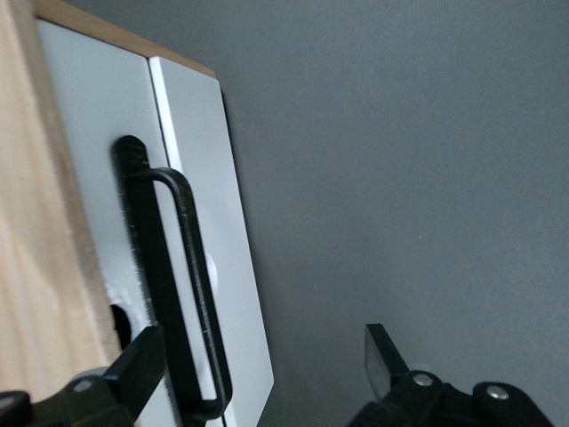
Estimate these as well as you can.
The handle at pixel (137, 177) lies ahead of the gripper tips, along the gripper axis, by four centimetres.
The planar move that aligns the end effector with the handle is eight centimetres to the left and eight centimetres up.
